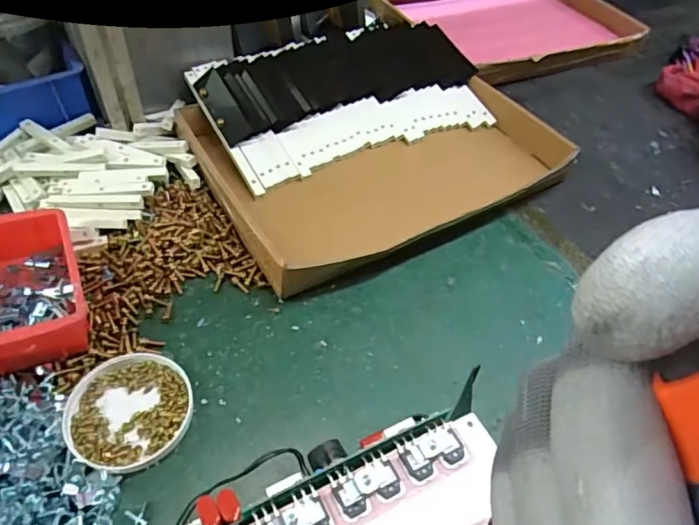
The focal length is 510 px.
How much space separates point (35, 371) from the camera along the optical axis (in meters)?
0.440

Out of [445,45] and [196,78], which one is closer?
[196,78]

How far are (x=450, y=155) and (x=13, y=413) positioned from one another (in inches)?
22.04

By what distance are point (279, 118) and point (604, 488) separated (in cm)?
61.6

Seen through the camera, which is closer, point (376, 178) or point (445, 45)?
point (376, 178)

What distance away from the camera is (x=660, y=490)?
86mm

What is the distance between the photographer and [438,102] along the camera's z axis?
2.393 ft

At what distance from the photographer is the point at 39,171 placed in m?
0.581

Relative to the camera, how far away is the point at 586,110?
799 millimetres

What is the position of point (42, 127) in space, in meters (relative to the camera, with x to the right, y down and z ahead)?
(-0.367, -0.162, 0.613)

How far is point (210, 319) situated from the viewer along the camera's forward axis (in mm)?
500

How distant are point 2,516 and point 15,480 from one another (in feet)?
0.079

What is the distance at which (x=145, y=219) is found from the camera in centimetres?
55.2

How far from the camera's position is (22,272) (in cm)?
49.6

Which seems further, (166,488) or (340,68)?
(340,68)

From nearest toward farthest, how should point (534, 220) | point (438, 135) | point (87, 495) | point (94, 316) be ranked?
point (87, 495)
point (94, 316)
point (534, 220)
point (438, 135)

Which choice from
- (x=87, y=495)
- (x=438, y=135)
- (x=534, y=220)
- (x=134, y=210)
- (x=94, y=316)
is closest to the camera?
(x=87, y=495)

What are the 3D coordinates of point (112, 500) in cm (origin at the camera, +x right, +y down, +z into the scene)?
(-18.0, 18.1, 38.9)

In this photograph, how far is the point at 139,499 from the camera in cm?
39.2

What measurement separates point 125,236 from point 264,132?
215 millimetres

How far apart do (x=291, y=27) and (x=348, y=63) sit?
0.117 meters

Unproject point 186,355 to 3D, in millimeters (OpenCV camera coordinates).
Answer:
(-151, 86, 474)

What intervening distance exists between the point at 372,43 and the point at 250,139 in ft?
0.863
